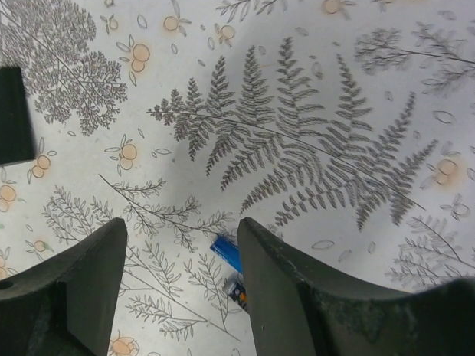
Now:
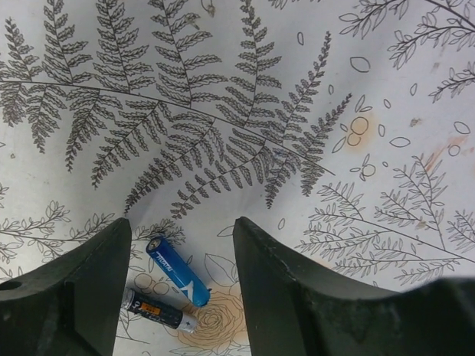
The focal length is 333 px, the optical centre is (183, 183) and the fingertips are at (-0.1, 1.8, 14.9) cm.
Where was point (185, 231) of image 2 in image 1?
[284, 237]
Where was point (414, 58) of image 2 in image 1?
out of view
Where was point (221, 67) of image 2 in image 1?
[324, 113]
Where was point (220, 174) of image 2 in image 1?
[317, 193]
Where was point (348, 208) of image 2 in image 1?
[440, 244]
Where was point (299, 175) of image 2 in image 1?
[388, 204]
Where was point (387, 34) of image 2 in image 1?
[467, 94]
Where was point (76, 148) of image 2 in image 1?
[214, 160]
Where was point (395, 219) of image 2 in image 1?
out of view
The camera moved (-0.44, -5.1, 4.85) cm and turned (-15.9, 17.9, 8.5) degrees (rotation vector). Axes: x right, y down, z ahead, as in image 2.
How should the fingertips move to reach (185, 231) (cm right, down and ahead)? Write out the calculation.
Match in image 1: (284, 237)
Lens distortion: small
With the camera's turn undone = (284, 237) rotated by (15.9, -17.9, -8.5) degrees = (176, 136)
Parallax in y = 136 - 231 = -95 px
Pixels from centre = 136 - 183 = -47 px
Depth = (focal length * move down - pixels from centre * move ahead) / parallax = (333 * (-5.1) - (-47) * 4.85) / (-95) = (-1698.3 - (-227.95)) / (-95) = -1470.35 / (-95) = 15.5 cm
Right of the camera = (x - centre x) * depth / focal length = (185 - 183) * 15.5 / 333 = 0.1 cm
Down from the camera = (y - centre y) * depth / focal length = (231 - 183) * 15.5 / 333 = 2.2 cm
From the fingertips = (right, down, depth) - fingertips = (0.1, 2.2, 15.5) - (-0.1, 1.8, 14.9) = (0.2, 0.4, 0.6) cm
Between the fingers? yes
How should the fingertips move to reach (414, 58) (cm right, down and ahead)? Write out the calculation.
Match in image 1: out of view, so can't triangulate
Depth by eye ≈ 14.0 cm
Right of the camera ≈ 9.9 cm
Down from the camera ≈ -5.3 cm
From the fingertips = (right, down, depth) - fingertips = (9.9, -5.3, 14.0) - (-0.1, 1.8, 14.9) = (10.0, -7.1, -0.9) cm
Between the fingers? no
